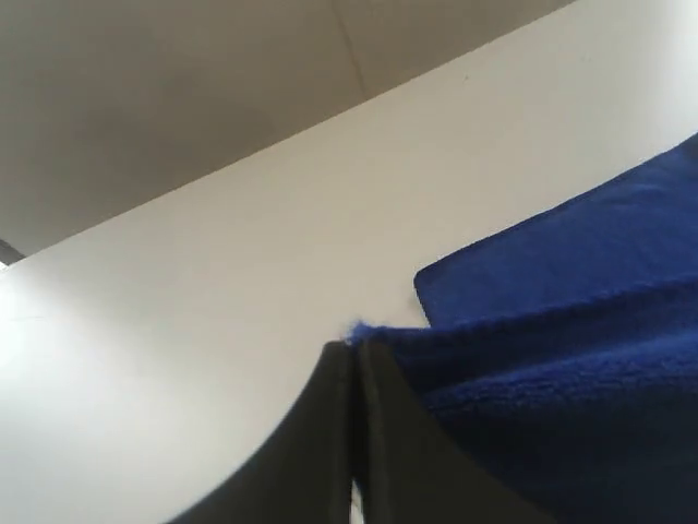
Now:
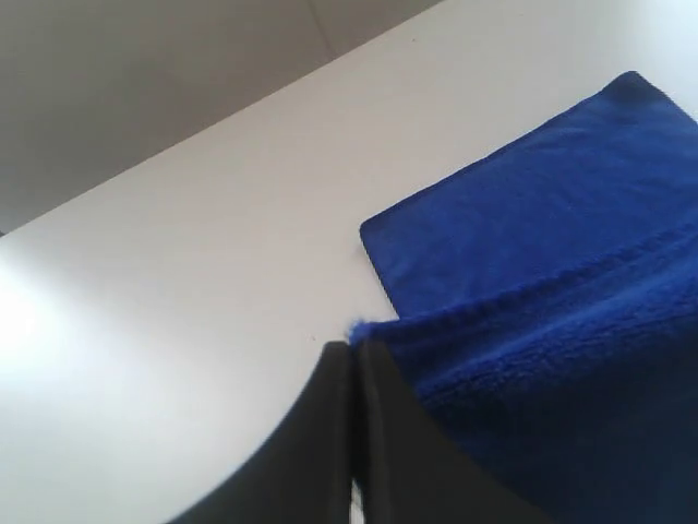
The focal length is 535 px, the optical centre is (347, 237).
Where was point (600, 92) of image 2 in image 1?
[676, 147]
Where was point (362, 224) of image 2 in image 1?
[418, 272]
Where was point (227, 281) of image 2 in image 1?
[267, 321]
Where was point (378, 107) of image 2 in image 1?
[432, 145]
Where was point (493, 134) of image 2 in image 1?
[558, 184]
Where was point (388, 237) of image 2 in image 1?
[444, 288]
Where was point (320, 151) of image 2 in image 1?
[368, 187]
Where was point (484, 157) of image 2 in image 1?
[549, 208]
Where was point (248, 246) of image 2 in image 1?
[290, 284]
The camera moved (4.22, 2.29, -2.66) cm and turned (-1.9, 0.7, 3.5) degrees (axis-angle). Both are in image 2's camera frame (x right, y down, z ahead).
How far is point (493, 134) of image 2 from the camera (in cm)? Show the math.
In image 1: (558, 184)
Lens distortion: small
With the camera's turn undone = (558, 184) rotated by (1.9, -0.7, -3.5) degrees = (547, 154)
Shift in x = 547 - 493 = 54 px
Pixels from centre = 547 - 347 = 200 px
Depth = (focal length * move right - pixels from centre * move ahead) / shift = (535 * 4.22 - 200 * (-2.66)) / 54 = (2257.7 - (-532)) / 54 = 2789.7 / 54 = 51.7 cm
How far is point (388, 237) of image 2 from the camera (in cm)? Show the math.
In image 1: (444, 288)
Lens distortion: small
With the camera's turn undone = (444, 288) rotated by (1.9, -0.7, -3.5) degrees = (439, 264)
Shift in x = 439 - 388 = 51 px
Pixels from centre = 439 - 347 = 92 px
Depth = (focal length * move right - pixels from centre * move ahead) / shift = (535 * 4.22 - 92 * (-2.66)) / 51 = (2257.7 - (-244.72)) / 51 = 2502.42 / 51 = 49.1 cm
